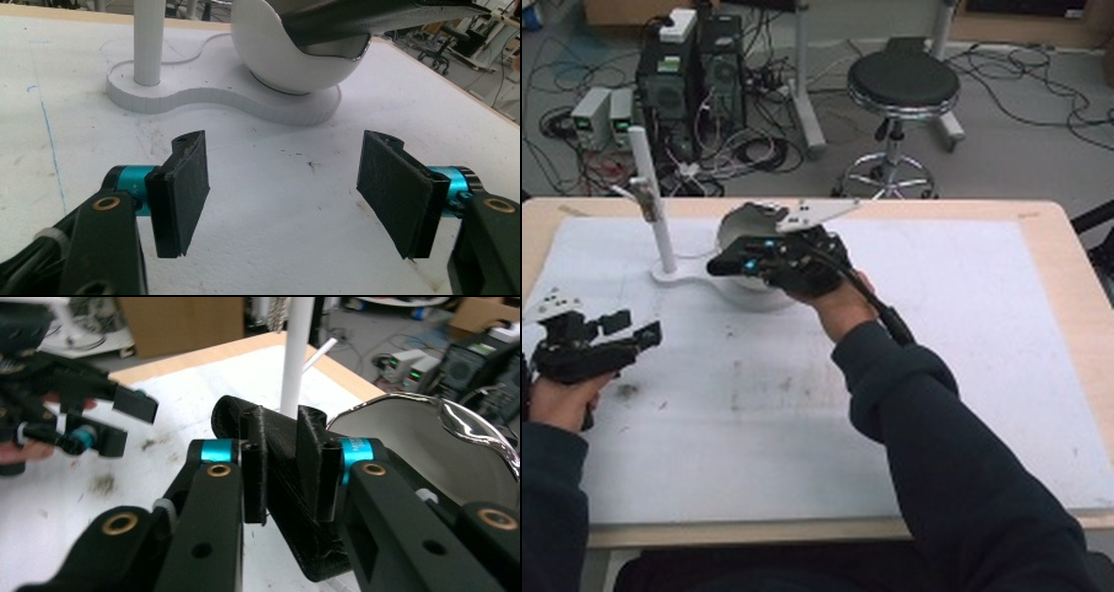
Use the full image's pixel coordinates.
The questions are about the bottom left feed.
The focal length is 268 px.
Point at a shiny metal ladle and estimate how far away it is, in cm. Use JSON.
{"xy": [456, 420], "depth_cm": 17.3}
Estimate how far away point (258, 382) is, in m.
0.409
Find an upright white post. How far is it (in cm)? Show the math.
Location: (297, 352)
Opposite edges: (284, 354), (304, 357)
Apparent size = sqrt((304 - 284)^2 + (357 - 354)^2) = 20 px
Physical size: about 1.9 cm
Depth = focal length * physical size / apparent size = 268 * 1.9 / 20 = 25.5 cm
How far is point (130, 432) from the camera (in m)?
0.328
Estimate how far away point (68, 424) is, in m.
0.177
